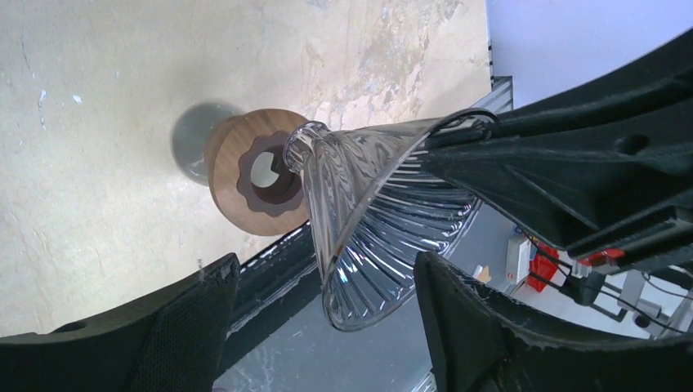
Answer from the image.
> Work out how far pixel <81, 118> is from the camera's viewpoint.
Approx. 0.298 m
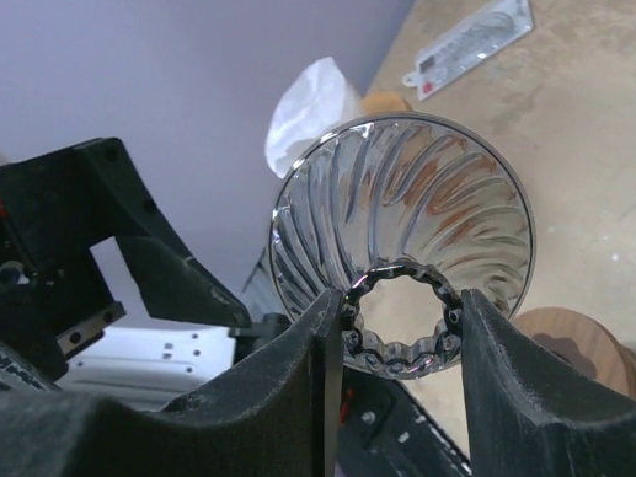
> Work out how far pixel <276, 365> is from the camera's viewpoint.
Approx. 0.092 m
